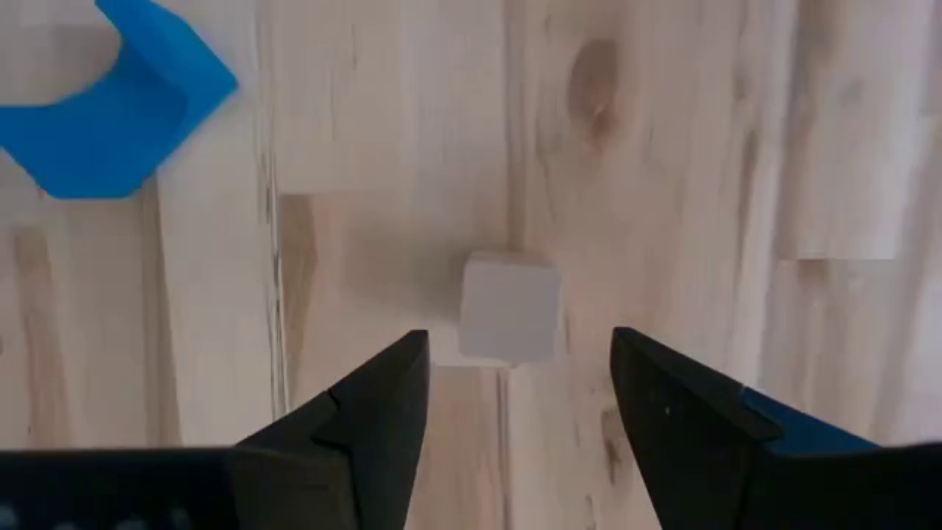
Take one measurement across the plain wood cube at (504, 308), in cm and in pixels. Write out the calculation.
Actual span ≈ 3.0 cm
Opposite edges: (461, 307), (560, 310)
Span in the image = √((560 − 461)² + (310 − 307)²) = 99 px
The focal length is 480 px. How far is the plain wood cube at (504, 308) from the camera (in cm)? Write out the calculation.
Distance from the camera = focal length × actual span ÷ span in the image = 480 × 3.0 ÷ 99 = 14.5 cm
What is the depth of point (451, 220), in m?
0.171
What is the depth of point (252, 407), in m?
0.184
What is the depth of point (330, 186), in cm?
17.0
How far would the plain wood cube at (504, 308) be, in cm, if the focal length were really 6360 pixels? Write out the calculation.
Distance from the camera = focal length × actual span ÷ span in the image = 6360 × 3.0 ÷ 99 = 192.7 cm
